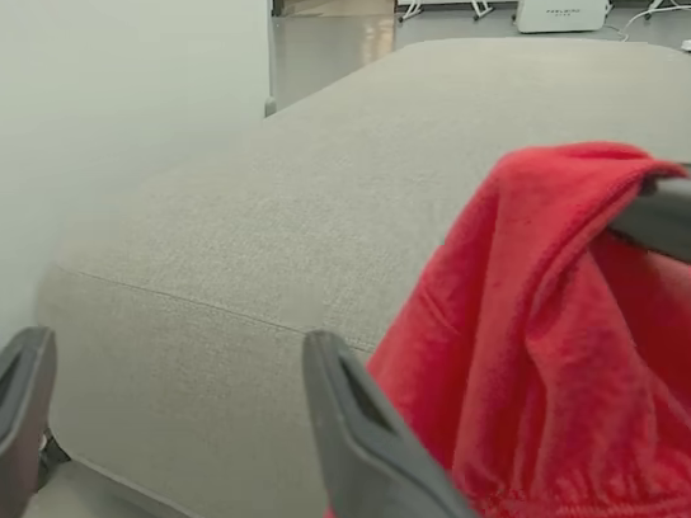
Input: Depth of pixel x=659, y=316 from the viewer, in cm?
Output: 15.8
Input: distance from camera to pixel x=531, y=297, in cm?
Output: 14.9
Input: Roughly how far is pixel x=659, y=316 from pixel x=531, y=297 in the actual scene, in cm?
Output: 3.0
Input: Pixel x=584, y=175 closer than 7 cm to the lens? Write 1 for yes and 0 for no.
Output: 0
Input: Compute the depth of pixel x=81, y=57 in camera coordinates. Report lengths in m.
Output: 0.892
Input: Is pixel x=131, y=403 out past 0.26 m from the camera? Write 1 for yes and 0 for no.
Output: 1
